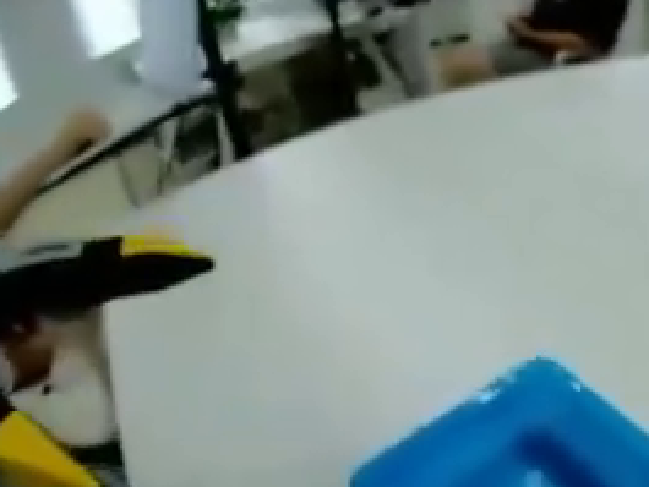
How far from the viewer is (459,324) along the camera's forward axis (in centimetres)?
35.2

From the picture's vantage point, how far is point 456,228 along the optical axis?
46.3cm

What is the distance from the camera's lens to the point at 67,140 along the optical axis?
670mm

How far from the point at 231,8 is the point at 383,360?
9.546 feet

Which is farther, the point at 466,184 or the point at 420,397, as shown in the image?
the point at 466,184

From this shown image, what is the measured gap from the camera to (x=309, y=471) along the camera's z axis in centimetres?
27.9

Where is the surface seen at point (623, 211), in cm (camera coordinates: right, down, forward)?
(27.5, -4.0, 43.0)

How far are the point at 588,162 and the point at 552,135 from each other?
9.3 cm

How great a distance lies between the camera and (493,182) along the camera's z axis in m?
0.53

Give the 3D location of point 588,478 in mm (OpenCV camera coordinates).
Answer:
(132, 116, 217)

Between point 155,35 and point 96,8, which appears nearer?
point 155,35

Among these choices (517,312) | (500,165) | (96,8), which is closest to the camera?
(517,312)

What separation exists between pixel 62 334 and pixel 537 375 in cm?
81.8

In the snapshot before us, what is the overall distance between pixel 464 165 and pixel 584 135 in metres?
0.18

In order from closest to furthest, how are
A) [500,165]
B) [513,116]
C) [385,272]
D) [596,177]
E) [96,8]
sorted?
[385,272], [596,177], [500,165], [513,116], [96,8]

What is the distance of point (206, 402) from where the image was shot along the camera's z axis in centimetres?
35.0

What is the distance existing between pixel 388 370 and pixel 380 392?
19 millimetres

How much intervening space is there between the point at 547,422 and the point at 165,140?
6.623 ft

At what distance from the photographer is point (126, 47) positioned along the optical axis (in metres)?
3.44

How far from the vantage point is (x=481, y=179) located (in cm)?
53.7

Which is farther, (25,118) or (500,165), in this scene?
(25,118)

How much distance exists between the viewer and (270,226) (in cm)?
55.6

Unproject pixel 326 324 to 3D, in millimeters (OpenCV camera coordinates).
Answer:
(2, 61, 389)
